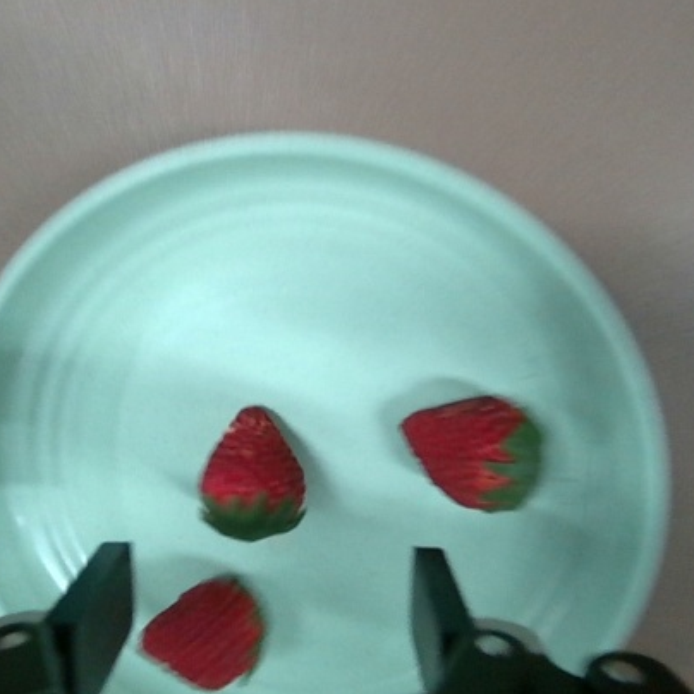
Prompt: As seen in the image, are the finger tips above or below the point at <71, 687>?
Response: In the image, the finger tips are above the point at <71, 687>.

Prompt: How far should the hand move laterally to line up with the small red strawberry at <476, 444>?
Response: Something like 0.055 m to the right.

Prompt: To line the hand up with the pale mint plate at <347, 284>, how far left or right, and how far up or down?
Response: 0.020 m to the right and 0.078 m up should do it.

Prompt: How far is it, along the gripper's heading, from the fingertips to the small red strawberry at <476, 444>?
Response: About 0.020 m along the axis.

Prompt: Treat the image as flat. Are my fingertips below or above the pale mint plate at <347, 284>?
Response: In the image, the fingertips are below the pale mint plate at <347, 284>.

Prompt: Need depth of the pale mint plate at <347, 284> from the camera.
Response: The pale mint plate at <347, 284> sits about 0.190 m away.

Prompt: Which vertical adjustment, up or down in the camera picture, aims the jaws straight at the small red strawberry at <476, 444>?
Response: Up, toward the small red strawberry at <476, 444>.

